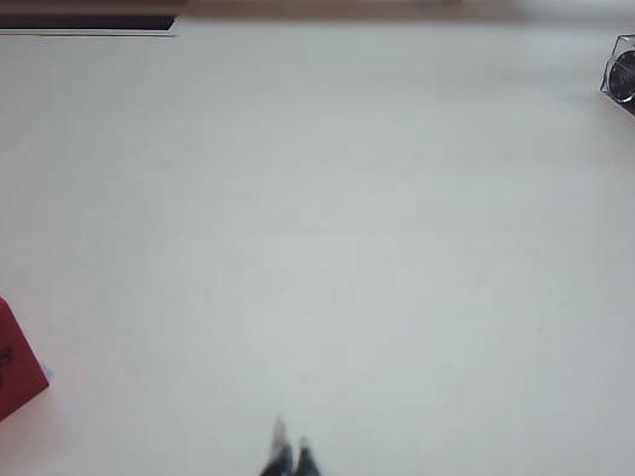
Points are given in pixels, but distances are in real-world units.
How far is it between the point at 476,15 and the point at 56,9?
48.3 centimetres

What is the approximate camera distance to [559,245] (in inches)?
12.22

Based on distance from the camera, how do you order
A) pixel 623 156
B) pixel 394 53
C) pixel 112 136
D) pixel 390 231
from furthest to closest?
pixel 394 53
pixel 112 136
pixel 623 156
pixel 390 231

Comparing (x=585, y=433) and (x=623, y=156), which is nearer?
(x=585, y=433)

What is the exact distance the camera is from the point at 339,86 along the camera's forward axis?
48.2 centimetres

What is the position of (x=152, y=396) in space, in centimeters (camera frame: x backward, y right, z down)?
(-23.7, -7.0, 6.7)

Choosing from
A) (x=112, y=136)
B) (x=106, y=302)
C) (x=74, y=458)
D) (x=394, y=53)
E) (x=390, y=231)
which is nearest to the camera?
(x=74, y=458)

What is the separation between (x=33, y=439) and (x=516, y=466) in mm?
189

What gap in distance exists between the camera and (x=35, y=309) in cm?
27.9

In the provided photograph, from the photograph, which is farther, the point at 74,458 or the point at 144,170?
the point at 144,170

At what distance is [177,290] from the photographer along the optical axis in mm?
288

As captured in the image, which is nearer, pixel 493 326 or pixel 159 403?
pixel 159 403

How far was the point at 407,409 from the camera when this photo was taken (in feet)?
0.75

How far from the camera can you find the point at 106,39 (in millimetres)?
574

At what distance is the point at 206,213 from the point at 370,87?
0.22 m

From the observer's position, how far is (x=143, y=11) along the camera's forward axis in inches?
25.36

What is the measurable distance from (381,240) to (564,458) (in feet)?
0.49

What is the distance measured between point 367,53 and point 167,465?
1.442 ft

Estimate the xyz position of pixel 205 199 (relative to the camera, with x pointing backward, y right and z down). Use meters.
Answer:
(-0.351, -0.070, -0.024)

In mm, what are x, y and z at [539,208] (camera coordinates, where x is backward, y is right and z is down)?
(-338, 139, -18)

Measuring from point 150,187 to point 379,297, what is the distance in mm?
174

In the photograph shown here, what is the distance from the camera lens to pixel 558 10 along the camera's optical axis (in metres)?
0.65

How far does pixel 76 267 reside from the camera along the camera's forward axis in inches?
11.94
